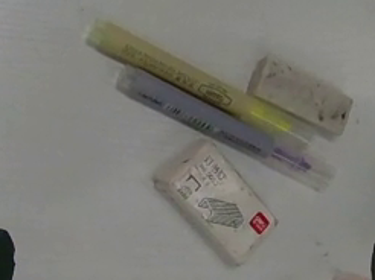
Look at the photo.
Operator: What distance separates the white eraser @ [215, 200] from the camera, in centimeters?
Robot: Roughly 27.0cm from the viewpoint.
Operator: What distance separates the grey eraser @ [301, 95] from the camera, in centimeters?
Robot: Roughly 29.1cm from the viewpoint.
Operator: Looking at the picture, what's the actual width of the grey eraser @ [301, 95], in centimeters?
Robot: 2.1cm
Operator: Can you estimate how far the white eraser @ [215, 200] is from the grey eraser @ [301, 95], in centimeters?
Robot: Around 6.9cm, point to point.
